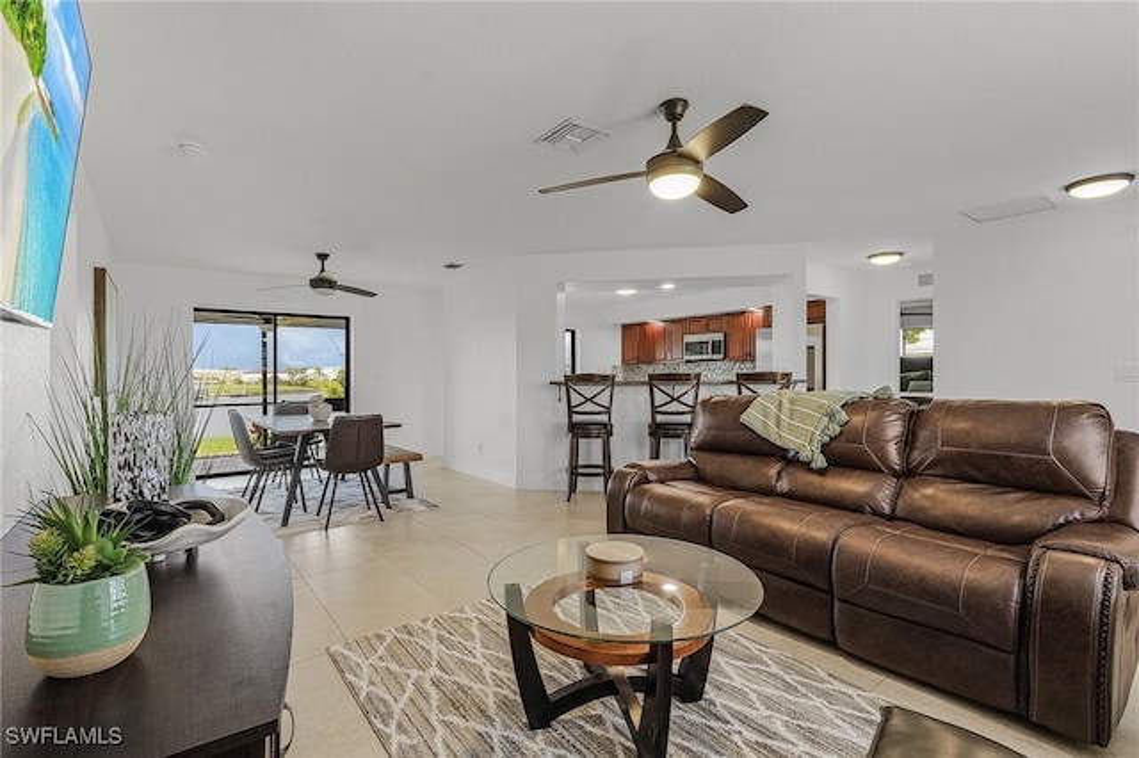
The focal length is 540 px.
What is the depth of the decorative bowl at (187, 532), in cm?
126.7
